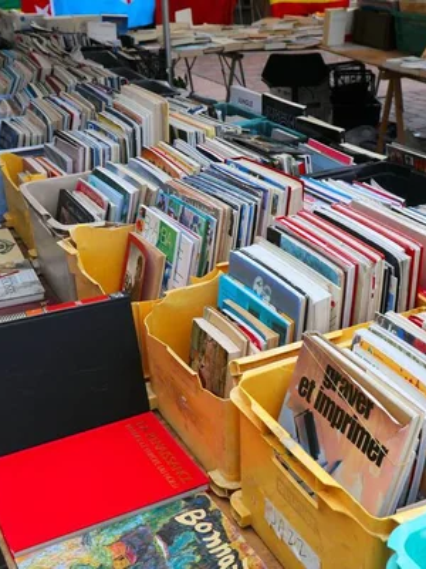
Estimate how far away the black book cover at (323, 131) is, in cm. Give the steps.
Edge pixels: (295, 121), (344, 141)
Actual span ≈ 19.9 cm
Span in pixels = √((344 - 295)² + (141 - 121)²) = 53 px
Focal length ≈ 700 px
Depth = focal length · actual span / span in pixels = 700 · 19.9 / 53 = 262.8 cm
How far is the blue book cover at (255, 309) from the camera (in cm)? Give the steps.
Edge pixels: (218, 287), (292, 337)
Actual span ≈ 18.7 cm
Span in pixels = √((292 - 218)² + (337 - 287)²) = 89 px
Depth = focal length · actual span / span in pixels = 700 · 18.7 / 89 = 147.1 cm
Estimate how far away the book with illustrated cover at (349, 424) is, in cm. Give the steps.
Edge pixels: (306, 334), (389, 514)
Actual span ≈ 31.4 cm
Span in pixels = √((389 - 306)² + (514 - 334)²) = 198 px
Depth = focal length · actual span / span in pixels = 700 · 31.4 / 198 = 111.0 cm
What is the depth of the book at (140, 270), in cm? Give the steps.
Edge pixels: (141, 236), (133, 301)
Actual span ≈ 17.0 cm
Span in pixels = √((141 - 133)² + (301 - 236)²) = 65 px
Depth = focal length · actual span / span in pixels = 700 · 17.0 / 65 = 183.1 cm
